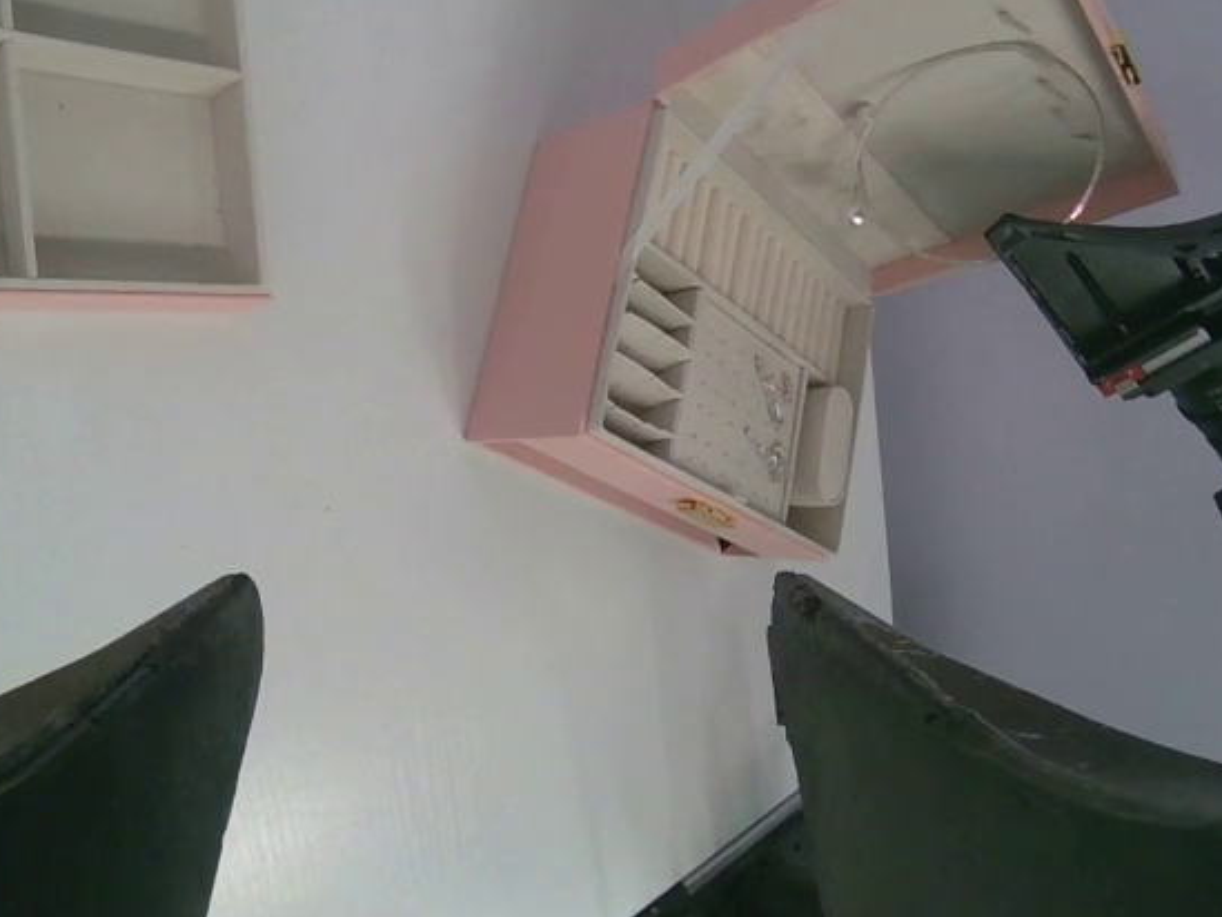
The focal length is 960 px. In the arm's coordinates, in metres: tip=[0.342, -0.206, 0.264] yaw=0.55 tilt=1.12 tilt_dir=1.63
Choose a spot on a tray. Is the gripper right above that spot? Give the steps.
Tray: pixel (21, 107)
Where the gripper would land: (13, 553)
Error right in the image ~ -0.003 m
Error up in the image ~ 0.154 m
Image right, in the arm's axes = (cos(yaw), sin(yaw)) = (cos(0.55), sin(0.55)) = (0.853, 0.523)
Image up, in the arm's axes = (-sin(yaw), cos(yaw)) = (-0.523, 0.853)
Move = error right * image right + error up * image up = -0.003 * (0.853, 0.523) + 0.154 * (-0.523, 0.853) = (-0.083, 0.130) m
New position = tip + move = (0.342, -0.206) + (-0.083, 0.130) = (0.259, -0.076) m
Distance to move = sqrt((-0.083)**2 + 0.130**2) = 0.154 m
Lined up (within 0.02 m)? 0.154 >= 0.02, so no
